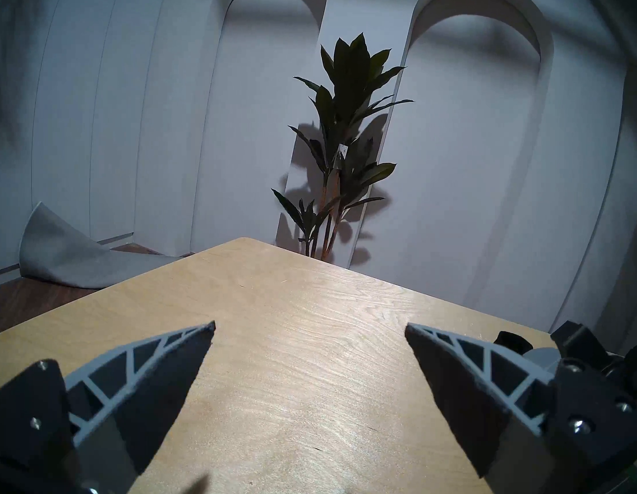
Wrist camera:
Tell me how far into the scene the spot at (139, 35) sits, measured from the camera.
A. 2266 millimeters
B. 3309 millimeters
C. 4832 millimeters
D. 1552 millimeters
D. 1552 millimeters

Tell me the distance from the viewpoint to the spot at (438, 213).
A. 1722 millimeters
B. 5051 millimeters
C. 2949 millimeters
A. 1722 millimeters

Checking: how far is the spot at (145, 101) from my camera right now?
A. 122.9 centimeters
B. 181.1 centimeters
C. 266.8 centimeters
B. 181.1 centimeters

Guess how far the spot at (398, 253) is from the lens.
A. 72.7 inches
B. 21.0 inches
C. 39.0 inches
A. 72.7 inches

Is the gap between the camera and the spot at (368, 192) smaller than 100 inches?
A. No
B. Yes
B. Yes

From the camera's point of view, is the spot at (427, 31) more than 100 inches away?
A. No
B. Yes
A. No

